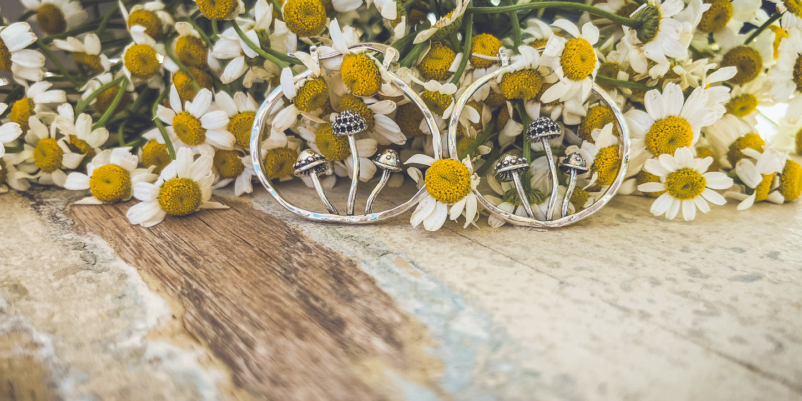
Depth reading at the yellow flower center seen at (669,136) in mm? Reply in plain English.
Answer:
I'd estimate 123 mm.
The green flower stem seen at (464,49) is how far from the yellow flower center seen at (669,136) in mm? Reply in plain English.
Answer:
My estimate is 50 mm.
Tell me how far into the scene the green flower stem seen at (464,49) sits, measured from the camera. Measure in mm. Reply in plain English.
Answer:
Close to 122 mm.
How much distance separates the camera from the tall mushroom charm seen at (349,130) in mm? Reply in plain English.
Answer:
It's roughly 121 mm from the lens.
